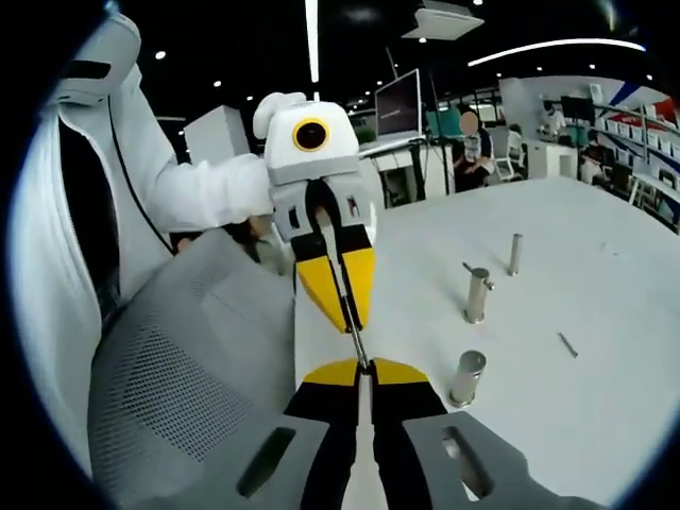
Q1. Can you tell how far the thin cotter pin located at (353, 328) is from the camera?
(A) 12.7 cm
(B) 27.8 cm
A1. A

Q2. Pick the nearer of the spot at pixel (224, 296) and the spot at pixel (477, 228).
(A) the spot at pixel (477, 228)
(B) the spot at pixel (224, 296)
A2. B

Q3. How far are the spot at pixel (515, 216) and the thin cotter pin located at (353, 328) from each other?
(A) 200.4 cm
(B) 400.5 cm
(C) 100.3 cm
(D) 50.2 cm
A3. D

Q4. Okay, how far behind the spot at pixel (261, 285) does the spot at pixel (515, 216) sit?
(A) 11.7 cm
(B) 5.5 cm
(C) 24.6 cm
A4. A

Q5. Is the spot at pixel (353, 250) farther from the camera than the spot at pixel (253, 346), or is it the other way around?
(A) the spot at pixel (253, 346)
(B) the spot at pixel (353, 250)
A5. A

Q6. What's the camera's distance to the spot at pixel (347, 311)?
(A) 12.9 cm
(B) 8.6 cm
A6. A

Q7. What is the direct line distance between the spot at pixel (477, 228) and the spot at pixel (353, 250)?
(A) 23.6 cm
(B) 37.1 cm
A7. B

